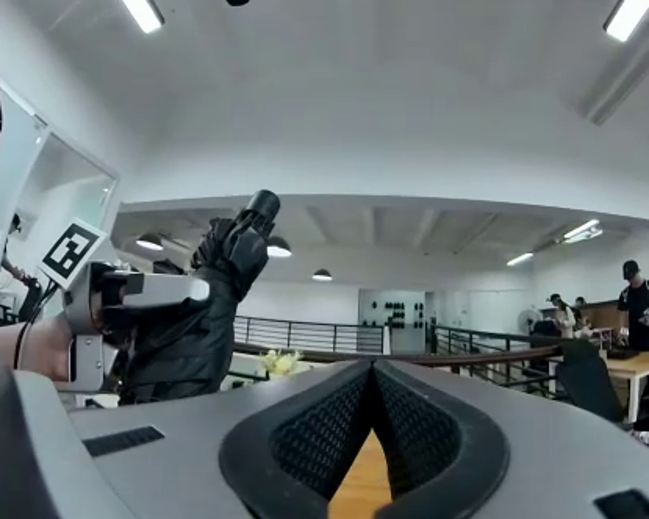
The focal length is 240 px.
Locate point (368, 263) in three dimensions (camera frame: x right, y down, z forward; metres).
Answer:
(1.307, 0.128, 7.093)

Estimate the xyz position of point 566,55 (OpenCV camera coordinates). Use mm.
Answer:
(2230, -2010, 1028)

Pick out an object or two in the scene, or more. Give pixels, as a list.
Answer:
- folded black umbrella [183, 310]

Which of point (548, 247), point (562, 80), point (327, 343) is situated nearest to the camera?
point (562, 80)

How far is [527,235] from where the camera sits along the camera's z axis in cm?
459.3

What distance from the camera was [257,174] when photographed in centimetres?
200.0

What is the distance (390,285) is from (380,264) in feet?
2.230

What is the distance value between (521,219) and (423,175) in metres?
4.145

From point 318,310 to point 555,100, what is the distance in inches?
281.83

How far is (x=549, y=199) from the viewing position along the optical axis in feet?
4.514

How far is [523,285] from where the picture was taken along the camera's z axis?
19.186ft

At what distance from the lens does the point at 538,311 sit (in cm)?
533.9

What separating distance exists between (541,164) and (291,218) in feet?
17.300

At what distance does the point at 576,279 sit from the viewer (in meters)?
3.994

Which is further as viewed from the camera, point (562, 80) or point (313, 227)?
point (313, 227)

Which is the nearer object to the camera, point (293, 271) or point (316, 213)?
point (316, 213)

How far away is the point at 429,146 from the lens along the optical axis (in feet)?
5.662

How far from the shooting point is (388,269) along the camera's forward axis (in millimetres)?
6925
